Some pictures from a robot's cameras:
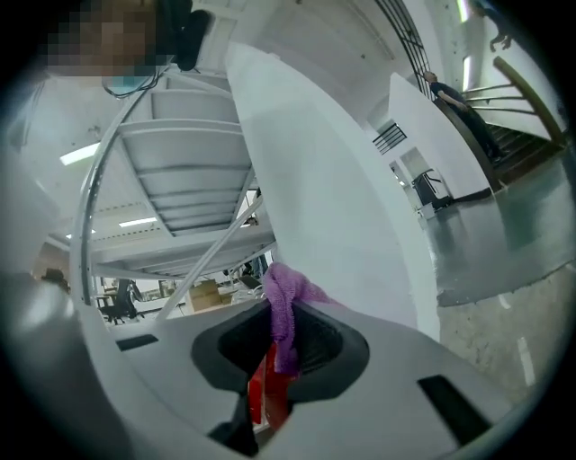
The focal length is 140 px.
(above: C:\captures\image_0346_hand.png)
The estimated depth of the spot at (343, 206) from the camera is 14 centimeters.
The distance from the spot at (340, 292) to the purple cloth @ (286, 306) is 10 centimeters.
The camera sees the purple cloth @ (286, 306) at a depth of 9 centimeters.
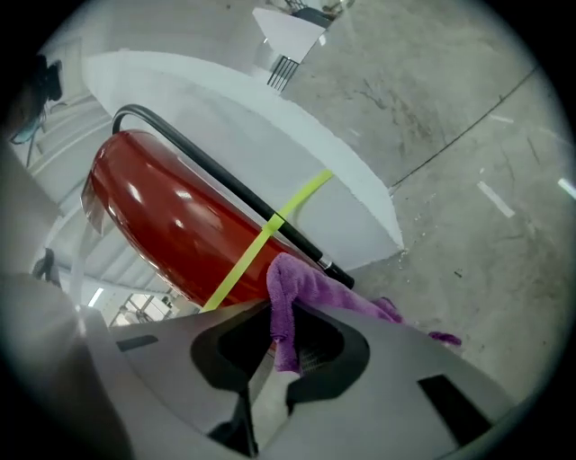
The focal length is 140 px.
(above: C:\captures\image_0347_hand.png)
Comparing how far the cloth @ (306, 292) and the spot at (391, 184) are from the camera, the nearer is the cloth @ (306, 292).
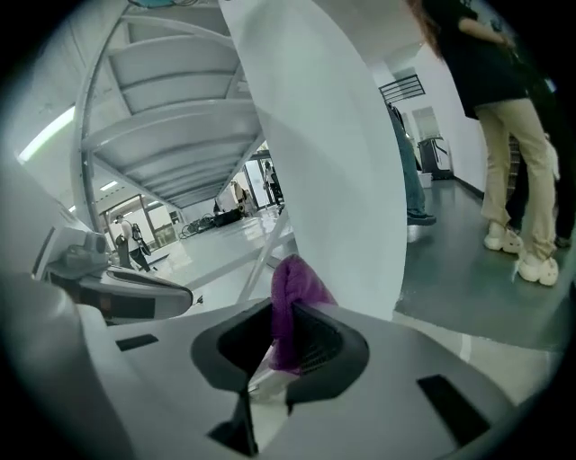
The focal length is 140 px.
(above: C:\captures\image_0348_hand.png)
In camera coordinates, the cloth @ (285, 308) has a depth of 9 centimeters.
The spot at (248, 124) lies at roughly 40 centimeters from the camera.
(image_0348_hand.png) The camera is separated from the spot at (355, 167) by 16 centimeters.
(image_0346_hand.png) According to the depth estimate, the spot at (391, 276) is 11 centimeters from the camera.
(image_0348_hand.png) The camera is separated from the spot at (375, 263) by 19 centimeters.
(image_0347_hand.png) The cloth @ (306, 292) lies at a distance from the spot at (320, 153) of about 13 centimeters.
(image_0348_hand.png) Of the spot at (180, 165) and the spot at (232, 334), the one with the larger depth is the spot at (180, 165).
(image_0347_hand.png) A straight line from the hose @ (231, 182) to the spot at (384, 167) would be 27 centimeters long.
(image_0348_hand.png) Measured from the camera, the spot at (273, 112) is 22 centimeters away.
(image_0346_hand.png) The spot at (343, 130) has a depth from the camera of 13 centimeters.
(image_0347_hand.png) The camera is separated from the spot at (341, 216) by 15 centimeters.
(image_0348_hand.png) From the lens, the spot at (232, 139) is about 48 centimeters away.
